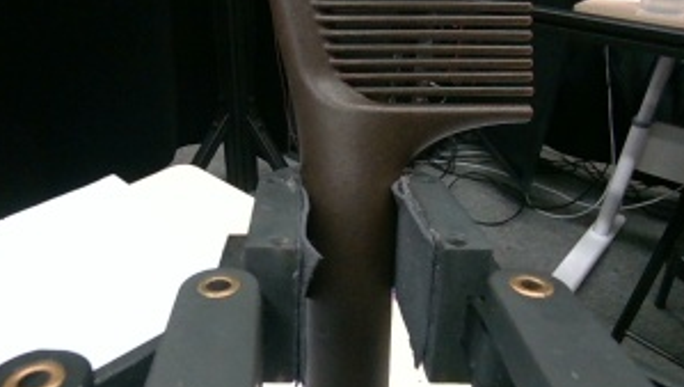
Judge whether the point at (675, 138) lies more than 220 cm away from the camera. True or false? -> false
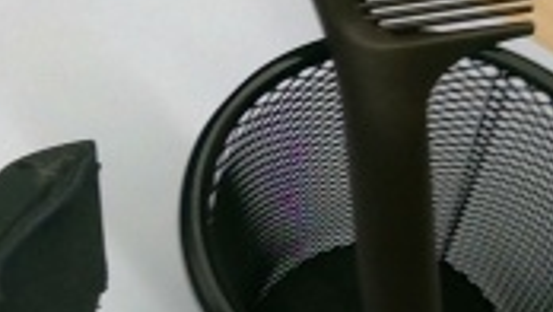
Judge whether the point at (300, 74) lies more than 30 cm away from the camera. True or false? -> false
